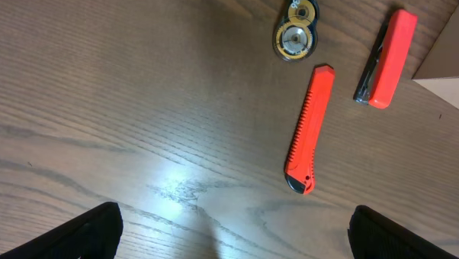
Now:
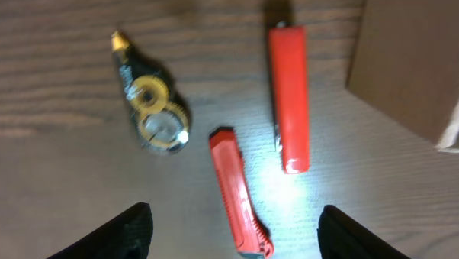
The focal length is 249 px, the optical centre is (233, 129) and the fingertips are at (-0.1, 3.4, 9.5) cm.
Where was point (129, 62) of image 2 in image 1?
out of view
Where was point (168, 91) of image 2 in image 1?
[314, 18]
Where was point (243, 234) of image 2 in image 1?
[301, 158]
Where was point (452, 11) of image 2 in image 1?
out of view
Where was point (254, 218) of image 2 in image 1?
[314, 148]
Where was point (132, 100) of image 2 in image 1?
[292, 9]
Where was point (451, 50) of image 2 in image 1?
out of view
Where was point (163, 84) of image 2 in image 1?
[314, 12]
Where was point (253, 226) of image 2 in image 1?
[311, 155]
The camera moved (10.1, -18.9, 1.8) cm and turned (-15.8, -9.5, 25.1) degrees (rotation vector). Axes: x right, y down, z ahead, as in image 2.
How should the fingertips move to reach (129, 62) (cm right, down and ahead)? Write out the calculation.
In image 1: out of view, so can't triangulate
Estimated depth: about 17.8 cm
Right of the camera: about -7.6 cm
Down from the camera: about -4.9 cm
From the fingertips = (right, down, depth) - fingertips = (-7.6, -4.9, 17.8) - (-0.1, 3.4, 9.5) = (-7.5, -8.3, 8.3) cm
Between the fingers? no
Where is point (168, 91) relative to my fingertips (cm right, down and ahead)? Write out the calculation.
In image 1: (314, 18)
Lens distortion: small
Without the rotation = (314, 18) rotated by (15.8, 9.5, -25.1) degrees = (295, -131)
Disparity in y = -131 - 91 = -222 px
Pixels from centre = -131 - 129 = -260 px
Depth = (focal length * move down - pixels from centre * move ahead) / disparity = (249 * (-18.9) - (-260) * 1.8) / (-222) = (-4706.1 - (-468)) / (-222) = -4238.1 / (-222) = 19.1 cm
Right of the camera = (x - centre x) * depth / focal length = (168 - 233) * 19.1 / 249 = -5.0 cm
Down from the camera = (y - centre y) * depth / focal length = (91 - 129) * 19.1 / 249 = -2.9 cm
From the fingertips = (right, down, depth) - fingertips = (-5.0, -2.9, 19.1) - (-0.1, 3.4, 9.5) = (-4.9, -6.3, 9.6) cm
Between the fingers? no
